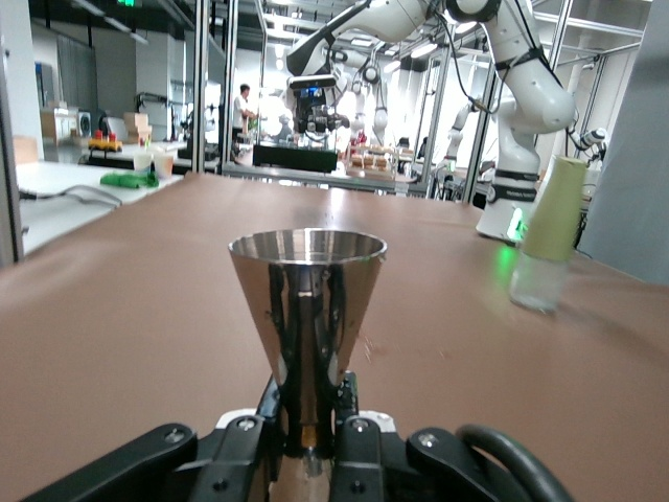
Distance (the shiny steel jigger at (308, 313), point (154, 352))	34.4 cm
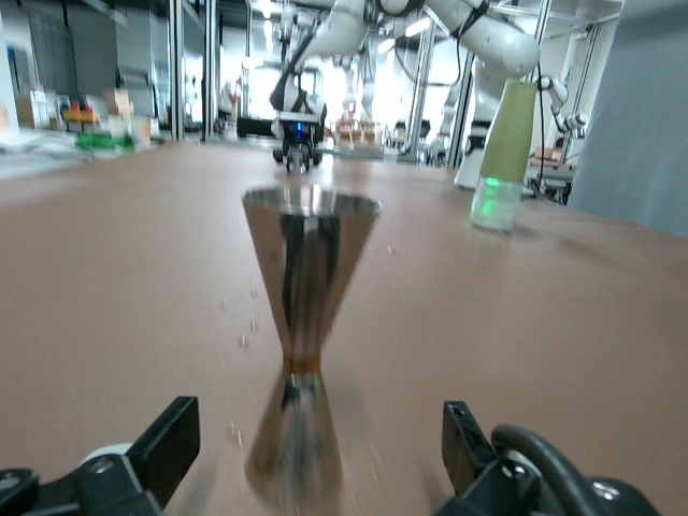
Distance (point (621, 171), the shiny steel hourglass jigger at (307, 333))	192.7 cm
